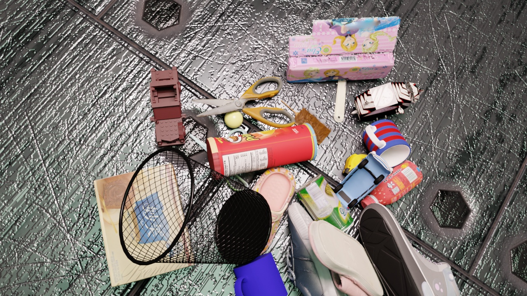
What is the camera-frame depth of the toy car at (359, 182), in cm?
77.0
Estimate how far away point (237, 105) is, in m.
0.805
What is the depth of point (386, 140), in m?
0.759
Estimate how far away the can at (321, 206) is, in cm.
77.6
